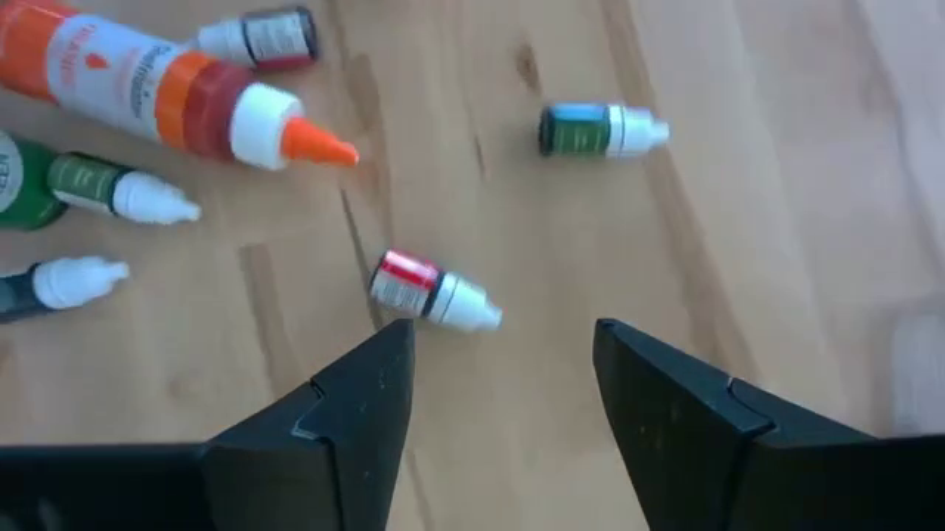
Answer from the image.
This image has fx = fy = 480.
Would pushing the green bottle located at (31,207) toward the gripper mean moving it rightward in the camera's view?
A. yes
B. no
A. yes
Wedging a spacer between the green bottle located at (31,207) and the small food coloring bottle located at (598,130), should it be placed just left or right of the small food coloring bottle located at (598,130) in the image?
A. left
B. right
A. left
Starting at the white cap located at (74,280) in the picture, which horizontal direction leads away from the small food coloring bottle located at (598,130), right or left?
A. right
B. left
B. left
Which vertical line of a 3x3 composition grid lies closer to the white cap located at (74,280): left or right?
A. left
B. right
A. left
